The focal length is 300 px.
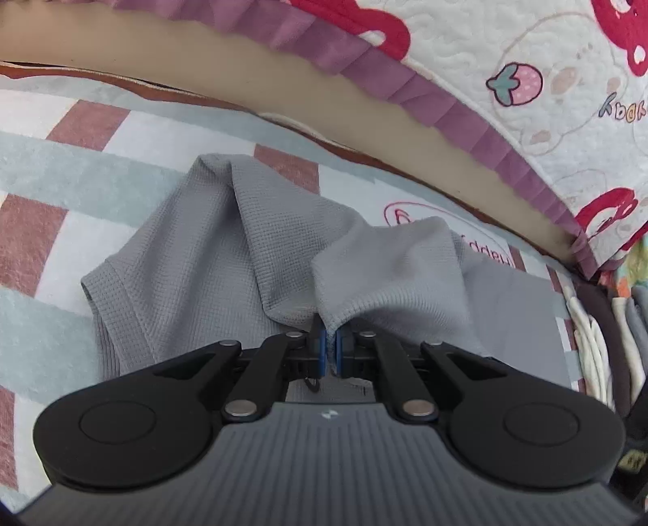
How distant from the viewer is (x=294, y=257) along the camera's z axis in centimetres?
18.5

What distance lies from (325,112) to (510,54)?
0.21 m

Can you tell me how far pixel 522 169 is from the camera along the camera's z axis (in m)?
0.34

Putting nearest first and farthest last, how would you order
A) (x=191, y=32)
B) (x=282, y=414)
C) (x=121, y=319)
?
(x=282, y=414)
(x=121, y=319)
(x=191, y=32)

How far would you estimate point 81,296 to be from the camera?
0.14 m

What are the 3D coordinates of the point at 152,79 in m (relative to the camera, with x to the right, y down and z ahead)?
(-0.188, -0.185, 0.243)

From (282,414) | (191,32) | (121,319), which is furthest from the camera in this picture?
(191,32)

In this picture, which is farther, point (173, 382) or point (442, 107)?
point (442, 107)

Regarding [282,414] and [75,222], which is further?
[75,222]

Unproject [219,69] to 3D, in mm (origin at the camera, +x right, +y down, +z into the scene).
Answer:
(-110, -184, 248)

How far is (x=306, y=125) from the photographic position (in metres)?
0.31

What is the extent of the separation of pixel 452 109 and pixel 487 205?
0.18 meters

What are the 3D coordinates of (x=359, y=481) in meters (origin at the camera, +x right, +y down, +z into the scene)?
(0.005, 0.038, 0.040)

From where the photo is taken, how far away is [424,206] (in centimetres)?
37.8

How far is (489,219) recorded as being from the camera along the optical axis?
0.43m

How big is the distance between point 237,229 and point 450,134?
0.26m

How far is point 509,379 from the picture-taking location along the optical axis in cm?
6.6

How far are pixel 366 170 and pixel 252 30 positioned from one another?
0.21 m

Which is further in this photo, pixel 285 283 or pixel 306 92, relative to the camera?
pixel 306 92

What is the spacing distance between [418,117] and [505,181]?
0.17m

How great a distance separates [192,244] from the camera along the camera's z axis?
16.5 cm

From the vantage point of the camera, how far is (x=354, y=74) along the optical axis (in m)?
0.26

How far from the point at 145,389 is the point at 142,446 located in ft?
0.07
